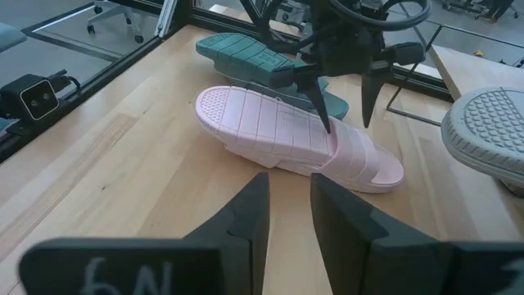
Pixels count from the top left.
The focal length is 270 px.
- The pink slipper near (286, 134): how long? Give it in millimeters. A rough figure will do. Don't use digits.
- Three hundred seventeen millimetres
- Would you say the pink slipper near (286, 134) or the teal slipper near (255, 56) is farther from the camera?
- The teal slipper
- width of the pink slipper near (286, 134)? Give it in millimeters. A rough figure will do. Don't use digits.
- Ninety-two millimetres
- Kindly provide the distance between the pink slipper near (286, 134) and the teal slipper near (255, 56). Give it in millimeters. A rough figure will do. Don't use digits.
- Two hundred three millimetres
